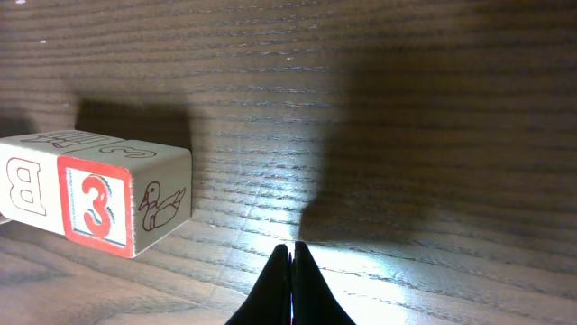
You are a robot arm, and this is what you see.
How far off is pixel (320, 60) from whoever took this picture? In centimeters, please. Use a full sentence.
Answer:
Relative to the camera, pixel (320, 60) sits at a depth of 8.9 cm.
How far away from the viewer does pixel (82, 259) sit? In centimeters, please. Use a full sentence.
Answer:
Measured from the camera, pixel (82, 259) is 14.3 cm away.
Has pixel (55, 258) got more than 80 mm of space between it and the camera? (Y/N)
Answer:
Y
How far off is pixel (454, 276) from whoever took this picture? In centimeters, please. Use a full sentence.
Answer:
The distance from the camera to pixel (454, 276) is 9.2 cm.
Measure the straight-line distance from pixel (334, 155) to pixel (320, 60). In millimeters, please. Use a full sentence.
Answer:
The 3D distance between pixel (334, 155) and pixel (320, 60) comes to 30 mm.
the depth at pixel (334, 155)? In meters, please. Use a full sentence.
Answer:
The distance from the camera to pixel (334, 155) is 0.095 m.
